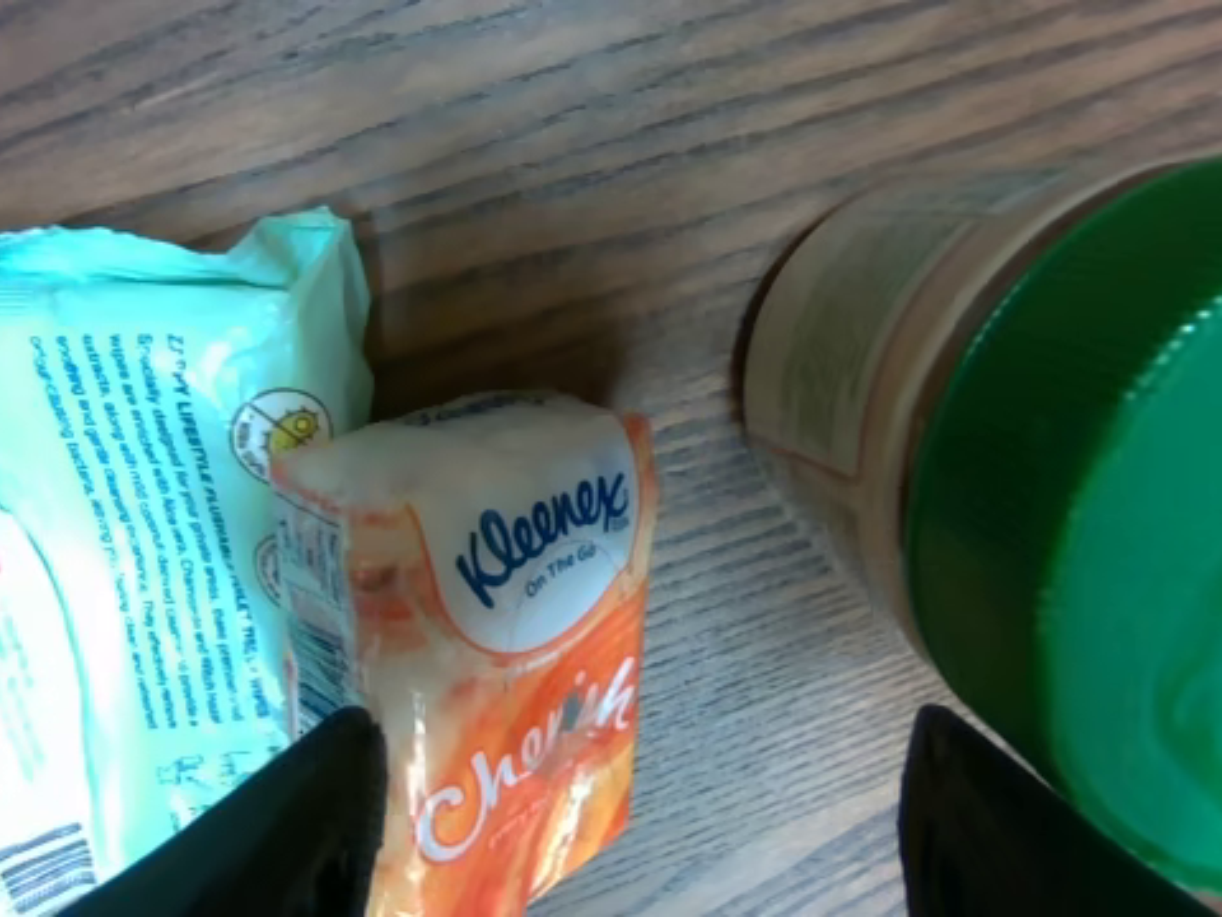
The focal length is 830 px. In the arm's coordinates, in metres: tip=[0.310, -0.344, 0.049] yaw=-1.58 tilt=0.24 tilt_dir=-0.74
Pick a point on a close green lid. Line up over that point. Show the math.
Close green lid: pixel (1202, 510)
Where the gripper would land: (600, 663)
Gap right in the picture ≈ 0.041 m
Gap up in the picture ≈ 0.037 m
Picture right, in the arm's axes = (cos(yaw), sin(yaw)) = (cos(-1.58), sin(-1.58)) = (-0.009, -1.000)
Picture up, in the arm's axes = (-sin(yaw), cos(yaw)) = (1.000, -0.009)
Move = gap right × picture right + gap up × picture up = 0.041 × (-0.009, -1.000) + 0.037 × (1.000, -0.009) = (0.037, -0.041) m
Goal = tip + move = (0.310, -0.344) + (0.037, -0.041) = (0.347, -0.385) m
Distance to move = √(0.037² + (-0.041)²) = 0.055 m
Lined up before moving (within 0.02 m)? 0.055 ≥ 0.02, so no
